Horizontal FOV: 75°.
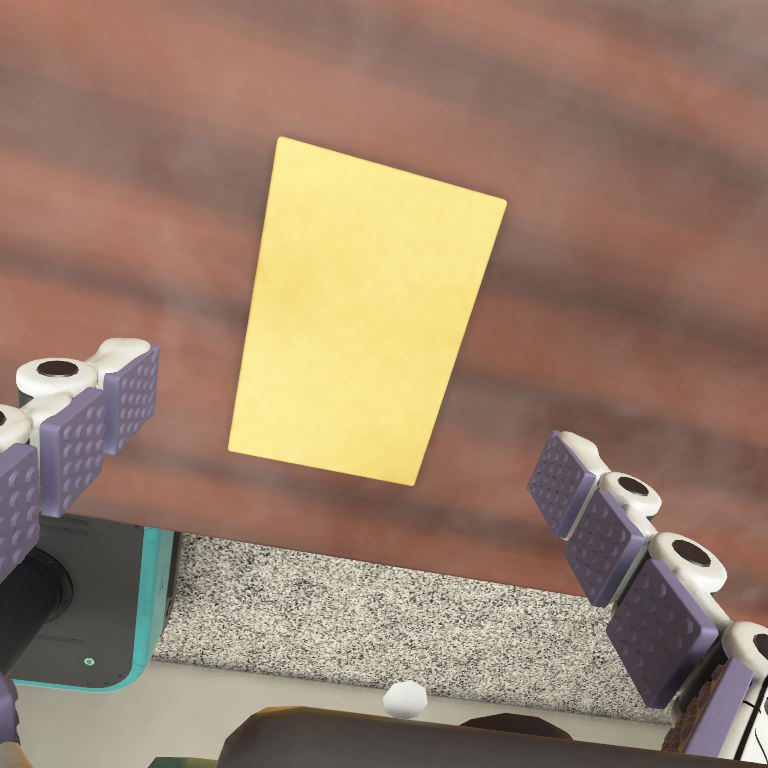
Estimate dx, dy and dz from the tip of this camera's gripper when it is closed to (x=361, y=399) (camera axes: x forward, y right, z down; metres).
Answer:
(0.048, -0.001, -0.005)

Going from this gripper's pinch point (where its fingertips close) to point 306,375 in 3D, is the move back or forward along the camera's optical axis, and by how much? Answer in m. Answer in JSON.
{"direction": "forward", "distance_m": 0.043}

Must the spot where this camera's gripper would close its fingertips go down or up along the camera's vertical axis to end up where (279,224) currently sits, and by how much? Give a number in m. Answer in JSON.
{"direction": "up", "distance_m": 0.066}

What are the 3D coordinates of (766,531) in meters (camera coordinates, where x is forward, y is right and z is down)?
(0.237, 0.182, 0.070)

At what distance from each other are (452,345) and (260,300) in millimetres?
73

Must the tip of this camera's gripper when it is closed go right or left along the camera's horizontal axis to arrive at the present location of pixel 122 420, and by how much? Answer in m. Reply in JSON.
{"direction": "left", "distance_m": 0.057}

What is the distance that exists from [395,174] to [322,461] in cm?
11.4

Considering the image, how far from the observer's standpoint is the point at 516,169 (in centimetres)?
17.0

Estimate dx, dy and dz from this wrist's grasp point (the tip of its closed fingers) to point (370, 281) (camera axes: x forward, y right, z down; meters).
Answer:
(0.030, 0.003, -0.048)

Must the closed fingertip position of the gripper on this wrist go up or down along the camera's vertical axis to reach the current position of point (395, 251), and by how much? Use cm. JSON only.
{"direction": "up", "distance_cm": 5.8}

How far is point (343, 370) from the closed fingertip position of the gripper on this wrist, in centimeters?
4.7

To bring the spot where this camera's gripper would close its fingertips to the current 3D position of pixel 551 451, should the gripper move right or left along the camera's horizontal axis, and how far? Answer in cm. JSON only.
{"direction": "right", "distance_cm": 5.8}

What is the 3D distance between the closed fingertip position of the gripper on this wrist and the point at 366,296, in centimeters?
5.4

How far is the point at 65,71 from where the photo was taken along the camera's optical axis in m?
0.153

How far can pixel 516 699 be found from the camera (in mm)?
1447

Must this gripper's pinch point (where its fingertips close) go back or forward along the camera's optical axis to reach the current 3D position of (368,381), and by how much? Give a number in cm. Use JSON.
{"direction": "forward", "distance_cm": 4.5}

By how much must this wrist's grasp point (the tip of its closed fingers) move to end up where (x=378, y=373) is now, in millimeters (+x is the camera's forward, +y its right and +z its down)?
(44, 6, -15)

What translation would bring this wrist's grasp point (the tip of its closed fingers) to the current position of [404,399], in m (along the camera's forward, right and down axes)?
(0.049, 0.016, -0.005)

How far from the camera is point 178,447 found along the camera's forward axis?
0.672ft

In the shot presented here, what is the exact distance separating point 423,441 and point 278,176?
0.372 ft
